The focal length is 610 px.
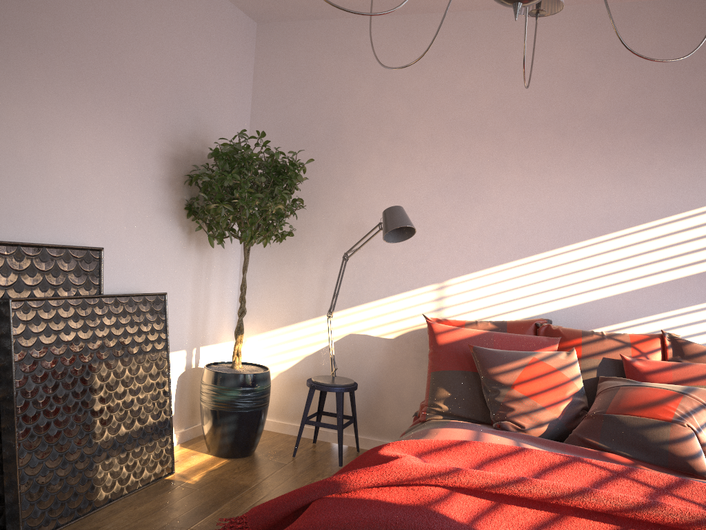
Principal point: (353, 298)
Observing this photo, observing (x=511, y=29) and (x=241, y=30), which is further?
(x=241, y=30)

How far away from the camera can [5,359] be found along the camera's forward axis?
8.16 feet

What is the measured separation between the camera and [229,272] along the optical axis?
436 cm

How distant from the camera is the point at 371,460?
2357 millimetres

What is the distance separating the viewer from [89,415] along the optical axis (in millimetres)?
2873

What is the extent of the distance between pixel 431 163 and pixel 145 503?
8.61 ft

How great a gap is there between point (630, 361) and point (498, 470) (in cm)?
141

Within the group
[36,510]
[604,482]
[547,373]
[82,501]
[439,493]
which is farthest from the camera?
[547,373]

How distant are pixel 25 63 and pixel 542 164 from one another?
9.25 feet

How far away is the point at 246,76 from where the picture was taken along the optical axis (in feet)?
14.2

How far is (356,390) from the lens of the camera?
12.8 feet

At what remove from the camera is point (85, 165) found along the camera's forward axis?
3004mm

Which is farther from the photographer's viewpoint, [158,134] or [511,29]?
[511,29]

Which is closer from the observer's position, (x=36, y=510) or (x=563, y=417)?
(x=36, y=510)

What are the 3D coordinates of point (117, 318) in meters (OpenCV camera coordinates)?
(-1.18, 0.10, 3.07)

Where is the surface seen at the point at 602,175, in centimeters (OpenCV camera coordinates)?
(149, -73, 364)

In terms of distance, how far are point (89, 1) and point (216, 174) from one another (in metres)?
1.00

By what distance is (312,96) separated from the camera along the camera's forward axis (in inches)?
167

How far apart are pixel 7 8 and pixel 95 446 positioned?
76.8 inches

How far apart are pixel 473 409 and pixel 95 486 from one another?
189 cm

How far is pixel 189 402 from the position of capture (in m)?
4.06

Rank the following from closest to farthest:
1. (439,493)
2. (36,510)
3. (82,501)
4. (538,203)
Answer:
(439,493) < (36,510) < (82,501) < (538,203)

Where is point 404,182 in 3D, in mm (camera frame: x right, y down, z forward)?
(341, -770, 4050)
